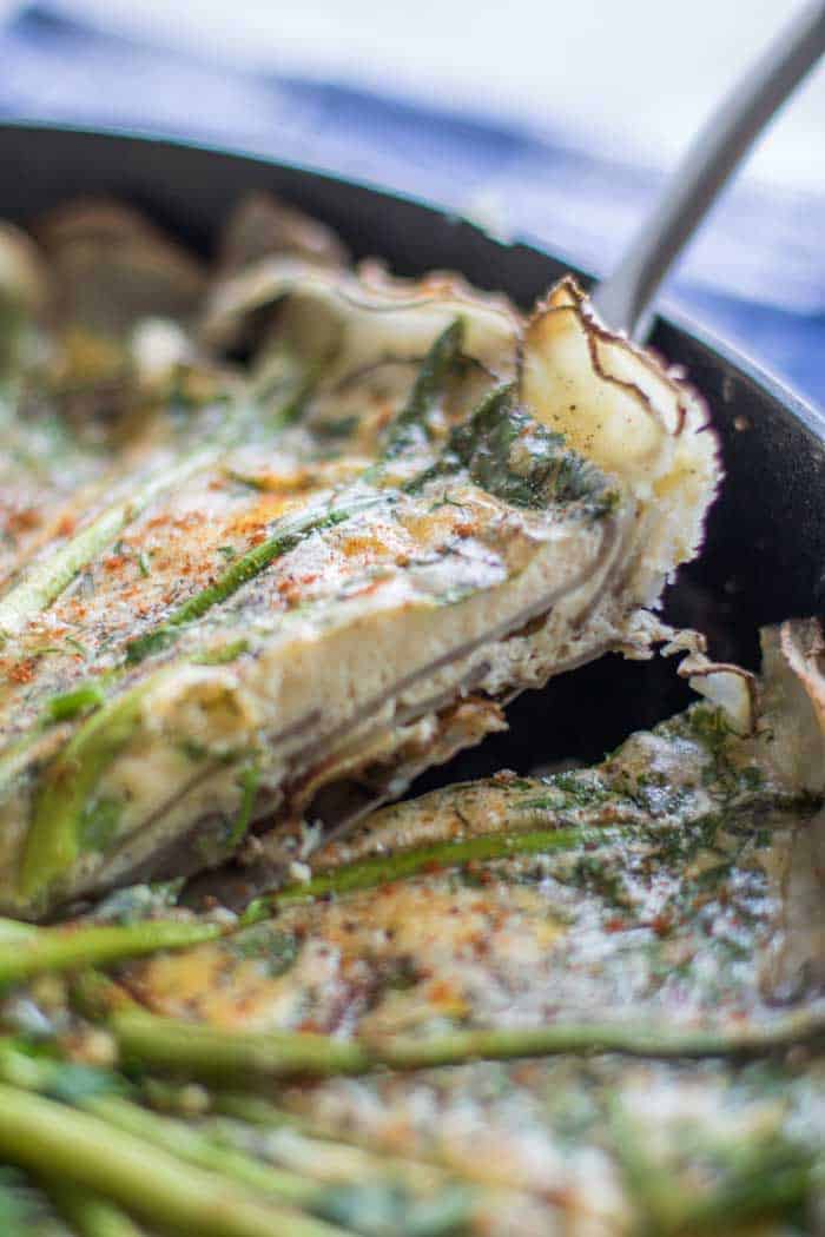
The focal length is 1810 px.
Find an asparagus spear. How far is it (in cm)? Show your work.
Location: (427, 865)
Opposite edges: (242, 917), (627, 832)
Span in pixels = sqrt((627 - 242)^2 + (917 - 832)^2) = 394 px
Real span: about 6.5 cm
Distance = focal length * real span / span in pixels = 1810 * 6.5 / 394 = 29.9 cm
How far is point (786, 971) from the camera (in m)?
0.278
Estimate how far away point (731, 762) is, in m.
0.317
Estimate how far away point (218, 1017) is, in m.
0.271
